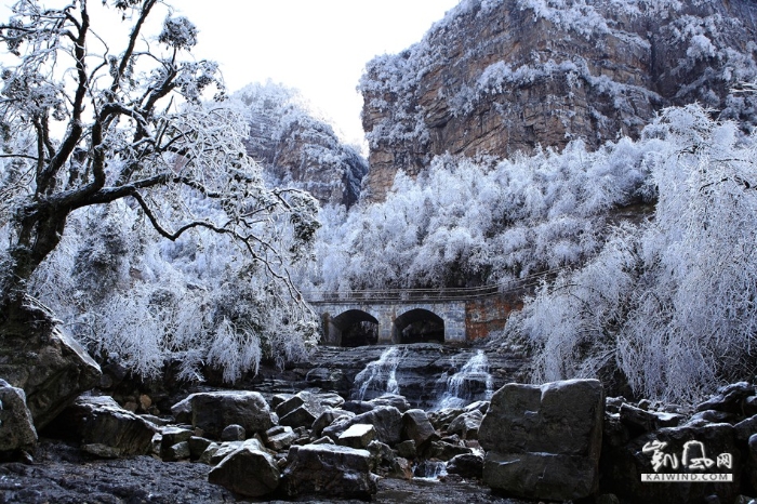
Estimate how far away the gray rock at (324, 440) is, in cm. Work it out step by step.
Opposite edges: (310, 443), (335, 443)
Physical span ~ 34.9 cm
Apparent span = 335 - 310 = 25 px
Focal length ~ 500 px
Distance from the camera = focal length * physical span / apparent span = 500 * 34.9 / 25 = 698.0 cm
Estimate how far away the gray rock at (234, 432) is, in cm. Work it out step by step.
Opposite edges: (221, 433), (246, 433)
Physical span ~ 39.1 cm
Apparent span = 246 - 221 = 25 px
Distance from the camera = focal length * physical span / apparent span = 500 * 39.1 / 25 = 782.0 cm
